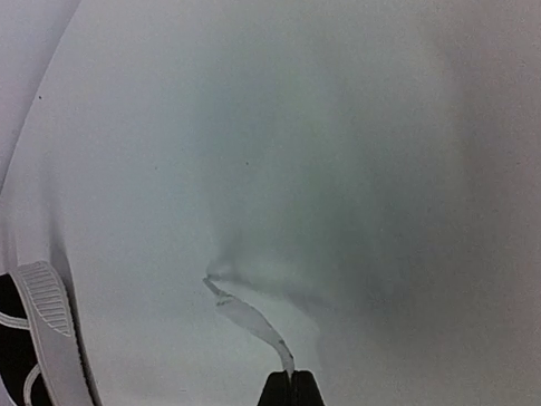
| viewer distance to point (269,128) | 5.2 in |
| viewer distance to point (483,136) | 3.3 in |
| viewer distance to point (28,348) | 9.3 in |
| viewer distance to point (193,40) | 6.6 in |
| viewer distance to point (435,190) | 3.6 in |
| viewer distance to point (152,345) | 7.4 in |
